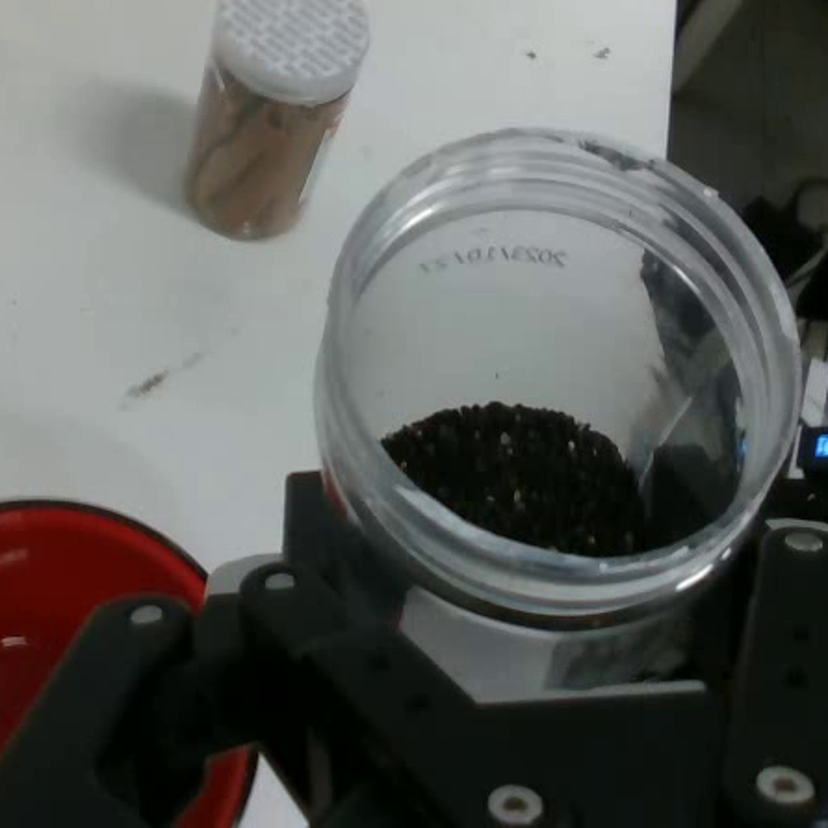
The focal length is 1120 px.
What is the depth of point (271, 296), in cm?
53.3
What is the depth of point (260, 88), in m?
0.451
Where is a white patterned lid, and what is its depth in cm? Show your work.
Position in the image: (290, 25)
Edges: (218, 14), (366, 47)
Span in pixels = sqrt((366 - 218)^2 + (47 - 14)^2) = 152 px
Real span: about 6.1 cm
Depth = focal length * real span / span in pixels = 1120 * 6.1 / 152 = 44.9 cm
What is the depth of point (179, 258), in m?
0.531
